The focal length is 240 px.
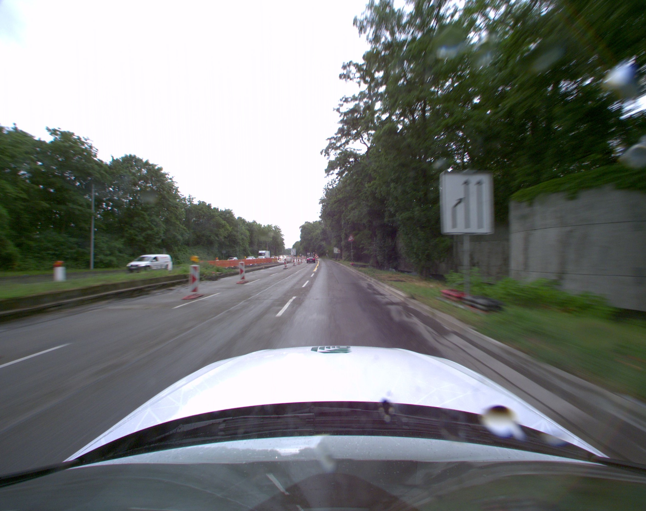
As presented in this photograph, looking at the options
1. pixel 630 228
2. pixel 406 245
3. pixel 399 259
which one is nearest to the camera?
pixel 630 228

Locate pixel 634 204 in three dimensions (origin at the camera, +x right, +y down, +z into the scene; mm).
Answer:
(8553, -1361, 6736)

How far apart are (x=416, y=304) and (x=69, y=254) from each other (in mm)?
35607

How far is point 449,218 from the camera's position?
20.4ft

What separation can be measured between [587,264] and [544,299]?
159 cm

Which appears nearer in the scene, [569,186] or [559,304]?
[559,304]

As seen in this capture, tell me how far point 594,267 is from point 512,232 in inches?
122

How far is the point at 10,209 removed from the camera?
22.1 m

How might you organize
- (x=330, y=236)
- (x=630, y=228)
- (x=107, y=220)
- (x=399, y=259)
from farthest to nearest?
(x=330, y=236)
(x=107, y=220)
(x=399, y=259)
(x=630, y=228)

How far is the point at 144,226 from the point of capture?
3382 cm

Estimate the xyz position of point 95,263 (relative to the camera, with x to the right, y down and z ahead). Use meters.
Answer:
(-27.86, 1.09, 29.04)

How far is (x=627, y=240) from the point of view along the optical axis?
681 centimetres

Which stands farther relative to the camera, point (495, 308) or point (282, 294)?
point (282, 294)

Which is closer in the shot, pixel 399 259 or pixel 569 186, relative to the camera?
pixel 569 186

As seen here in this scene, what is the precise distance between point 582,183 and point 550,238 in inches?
72.5

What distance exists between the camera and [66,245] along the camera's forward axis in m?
25.7

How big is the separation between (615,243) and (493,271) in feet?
26.4

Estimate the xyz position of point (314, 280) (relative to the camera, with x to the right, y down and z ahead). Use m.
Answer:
(-0.81, 1.61, 15.02)

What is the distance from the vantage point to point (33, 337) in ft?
16.1

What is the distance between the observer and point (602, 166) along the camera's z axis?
7.16 metres

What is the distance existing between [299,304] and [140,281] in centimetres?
921

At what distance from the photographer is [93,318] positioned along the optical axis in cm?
638

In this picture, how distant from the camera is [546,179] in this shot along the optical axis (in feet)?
30.8
